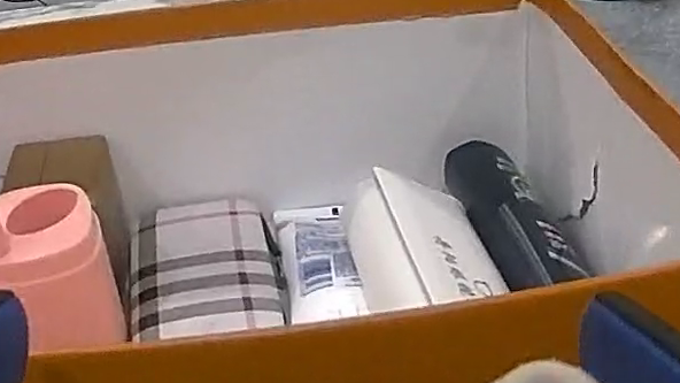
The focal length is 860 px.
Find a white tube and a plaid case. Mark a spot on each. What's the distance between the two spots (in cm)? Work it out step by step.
White tube: pixel (322, 266), depth ~ 36.2 cm
Plaid case: pixel (207, 266), depth ~ 34.5 cm
Offset across the image ~ 4.7 cm
Depth offset = 36.2 - 34.5 = 1.7 cm
Straight-line distance = sqrt(offset across the image**2 + depth offset**2) = sqrt(4.7**2 + 1.7**2) = 5.0 cm
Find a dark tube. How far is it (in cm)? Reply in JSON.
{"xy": [517, 214], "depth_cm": 33.5}
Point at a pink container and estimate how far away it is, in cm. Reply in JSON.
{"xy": [46, 266], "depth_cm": 28.4}
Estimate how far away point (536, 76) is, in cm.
37.2
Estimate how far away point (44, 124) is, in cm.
36.9
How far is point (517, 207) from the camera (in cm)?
33.8
